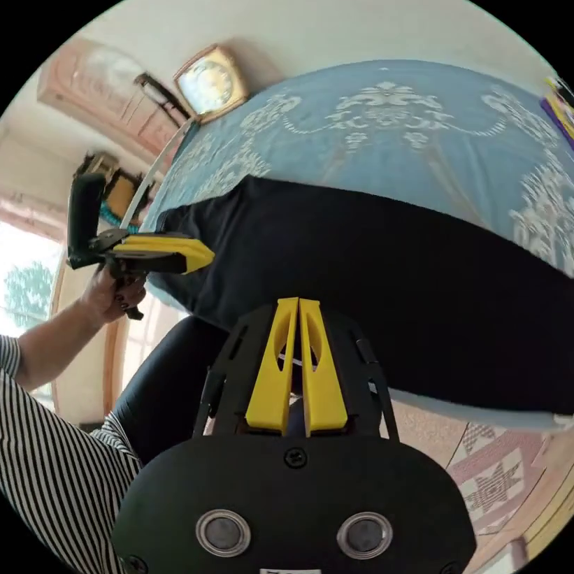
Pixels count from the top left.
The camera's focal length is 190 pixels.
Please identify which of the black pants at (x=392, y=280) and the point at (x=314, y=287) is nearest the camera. the black pants at (x=392, y=280)
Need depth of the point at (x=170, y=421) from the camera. 20.1cm
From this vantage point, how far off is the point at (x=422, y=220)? 15.7cm
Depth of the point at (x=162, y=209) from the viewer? 50.9cm
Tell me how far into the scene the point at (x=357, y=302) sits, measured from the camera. 16.8cm
